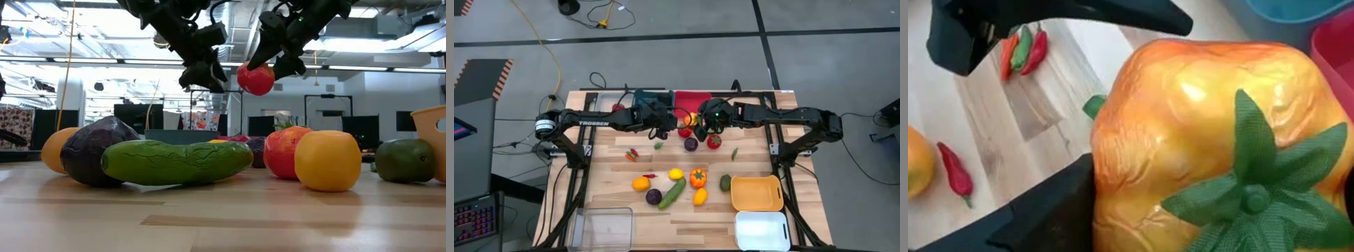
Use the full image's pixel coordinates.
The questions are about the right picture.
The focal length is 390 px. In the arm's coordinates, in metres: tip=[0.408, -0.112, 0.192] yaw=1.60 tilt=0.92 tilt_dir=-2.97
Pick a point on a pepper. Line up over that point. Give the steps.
Pepper: pixel (1223, 169)
Where the gripper would land: (1223, 171)
Error right in the picture: about 0.002 m
Error up in the picture: about -0.009 m
Picture right, in the arm's axes = (cos(yaw), sin(yaw)) = (cos(1.60), sin(1.60)) = (-0.029, 1.000)
Picture up, in the arm's axes = (-sin(yaw), cos(yaw)) = (-1.000, -0.029)
Move = error right * picture right + error up * picture up = 0.002 * (-0.029, 1.000) + (-0.009) * (-1.000, -0.029) = (0.009, 0.002) m
New position = tip + move = (0.408, -0.112) + (0.009, 0.002) = (0.417, -0.110) m
Distance to move = sqrt(0.009^2 + 0.002^2) = 0.009 m
Lined up before moving (within 0.02 m)? 0.009 < 0.02, so yes
